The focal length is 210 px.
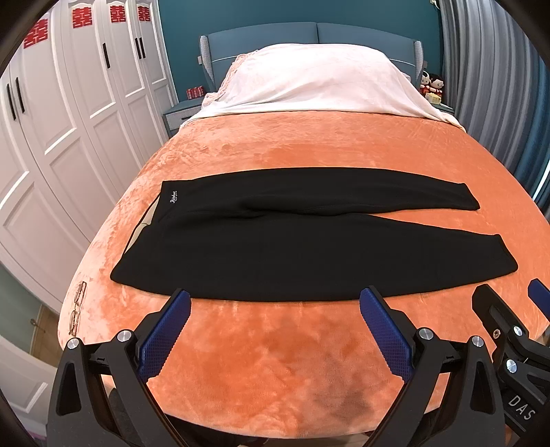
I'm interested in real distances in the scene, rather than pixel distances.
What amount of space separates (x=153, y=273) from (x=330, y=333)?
1.051 feet

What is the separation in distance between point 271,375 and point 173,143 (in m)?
0.93

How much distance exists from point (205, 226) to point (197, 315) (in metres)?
0.18

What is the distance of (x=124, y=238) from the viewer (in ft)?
1.40

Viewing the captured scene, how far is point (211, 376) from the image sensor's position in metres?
0.23

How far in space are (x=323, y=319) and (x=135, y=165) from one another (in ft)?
5.27

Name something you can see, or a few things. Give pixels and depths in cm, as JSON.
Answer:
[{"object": "orange blanket", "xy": [309, 144], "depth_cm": 65.8}, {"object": "white cover", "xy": [309, 78], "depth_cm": 88.4}]

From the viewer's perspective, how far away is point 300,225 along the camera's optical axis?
0.40m

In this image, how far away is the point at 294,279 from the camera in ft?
1.07

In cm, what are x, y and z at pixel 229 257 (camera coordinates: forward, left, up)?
(36.1, 8.2, -4.6)

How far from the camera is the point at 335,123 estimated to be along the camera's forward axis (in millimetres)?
793

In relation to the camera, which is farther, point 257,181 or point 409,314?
point 257,181

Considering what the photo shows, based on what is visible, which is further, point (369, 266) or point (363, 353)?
point (369, 266)

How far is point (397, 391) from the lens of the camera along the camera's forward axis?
188mm

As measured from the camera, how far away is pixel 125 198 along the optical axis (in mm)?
554

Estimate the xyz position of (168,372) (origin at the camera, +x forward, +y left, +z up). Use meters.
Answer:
(0.230, 0.158, -0.208)

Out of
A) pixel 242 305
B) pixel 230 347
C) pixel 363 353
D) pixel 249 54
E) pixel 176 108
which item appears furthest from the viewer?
pixel 176 108

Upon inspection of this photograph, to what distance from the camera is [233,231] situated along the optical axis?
403 mm
